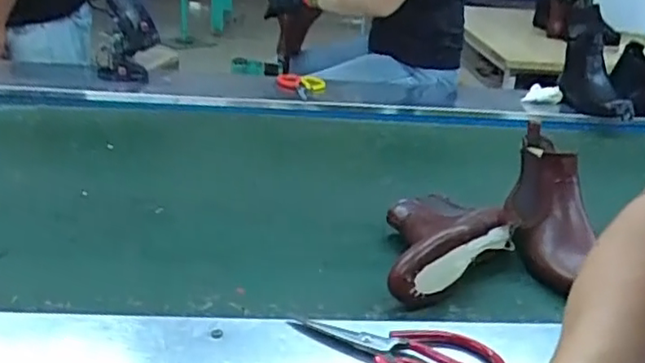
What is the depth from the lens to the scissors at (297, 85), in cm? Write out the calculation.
Opposite edges: (276, 82), (326, 86)
Actual span across the line of sight ≈ 11.5 cm
Span in pixels = √((326 - 276)² + (86 - 82)²) = 50 px
Focal length ≈ 630 px
Depth = focal length · actual span / span in pixels = 630 · 11.5 / 50 = 144.9 cm
